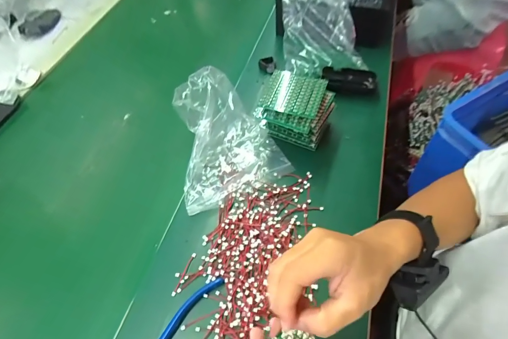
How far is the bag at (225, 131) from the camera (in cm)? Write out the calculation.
Opposite edges: (201, 67), (256, 186)
True size ≈ 20.8 cm
Size in pixels = √((256 − 201)² + (186 − 67)²) = 131 px
Focal length ≈ 300 px
Depth = focal length × true size / size in pixels = 300 × 20.8 / 131 = 47.6 cm
